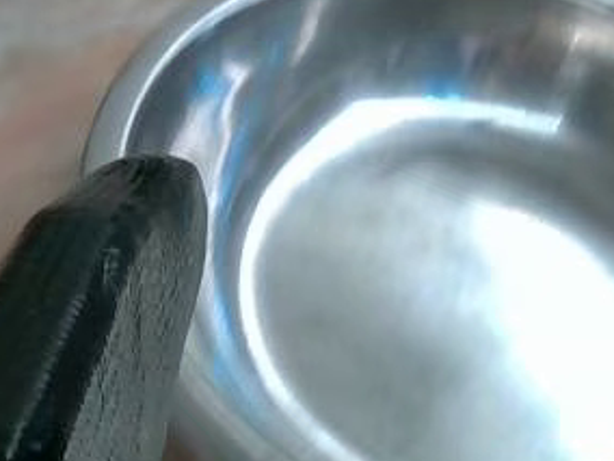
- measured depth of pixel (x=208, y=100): 20 cm
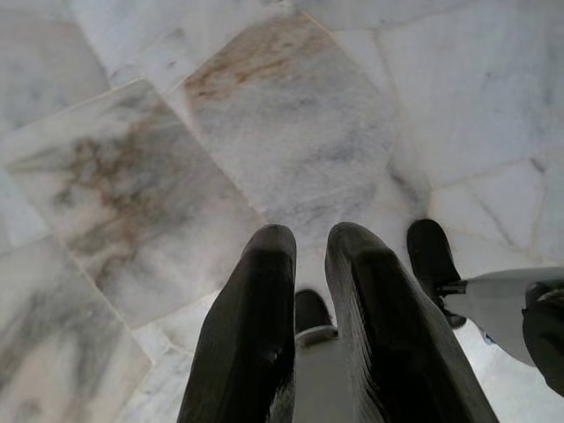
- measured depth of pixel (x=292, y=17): 69 cm
